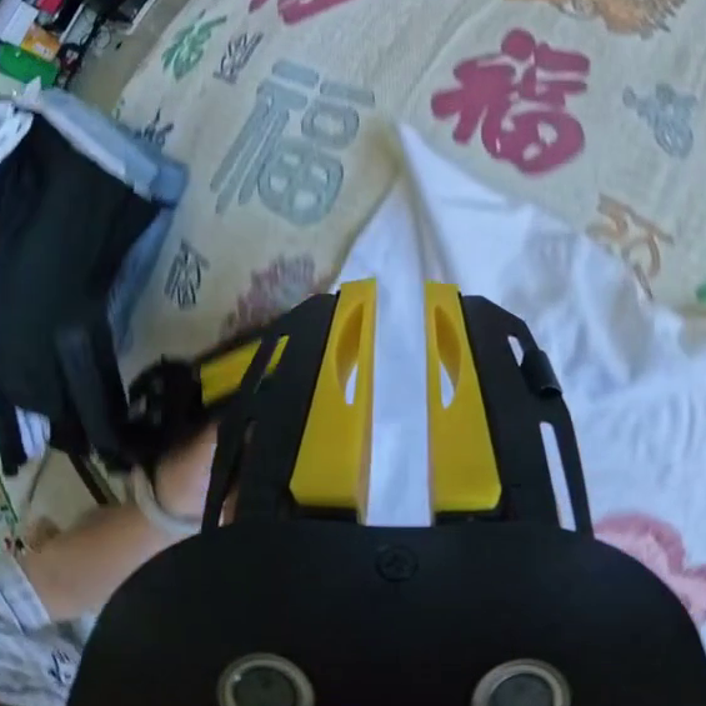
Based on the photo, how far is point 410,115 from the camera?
7.93 inches

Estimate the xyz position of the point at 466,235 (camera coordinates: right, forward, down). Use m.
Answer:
(0.068, 0.194, -0.070)

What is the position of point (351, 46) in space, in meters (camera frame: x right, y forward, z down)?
(-0.010, 0.209, -0.238)

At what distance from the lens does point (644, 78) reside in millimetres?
133

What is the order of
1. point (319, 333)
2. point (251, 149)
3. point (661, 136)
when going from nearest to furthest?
1. point (319, 333)
2. point (661, 136)
3. point (251, 149)

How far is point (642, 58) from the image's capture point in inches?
5.08

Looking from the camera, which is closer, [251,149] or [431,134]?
[431,134]

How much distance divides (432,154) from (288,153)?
115 millimetres

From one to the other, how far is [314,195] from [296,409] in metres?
0.201

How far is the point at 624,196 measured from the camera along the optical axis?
15.8 cm

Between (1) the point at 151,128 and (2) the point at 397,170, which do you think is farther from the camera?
(1) the point at 151,128

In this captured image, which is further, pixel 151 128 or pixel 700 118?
pixel 151 128

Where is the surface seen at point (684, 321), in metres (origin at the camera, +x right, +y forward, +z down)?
(0.201, 0.153, -0.010)

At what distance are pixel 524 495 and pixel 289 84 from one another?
0.315 m

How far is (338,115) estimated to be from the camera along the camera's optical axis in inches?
8.73

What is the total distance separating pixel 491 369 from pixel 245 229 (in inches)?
9.45

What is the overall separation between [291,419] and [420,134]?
210 mm

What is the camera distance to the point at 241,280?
0.269m

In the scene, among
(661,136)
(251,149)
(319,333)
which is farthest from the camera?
(251,149)

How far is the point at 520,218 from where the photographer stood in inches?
7.30

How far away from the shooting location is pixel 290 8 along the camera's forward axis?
225mm

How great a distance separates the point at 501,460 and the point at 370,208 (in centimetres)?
19.7

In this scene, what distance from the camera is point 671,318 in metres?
0.155
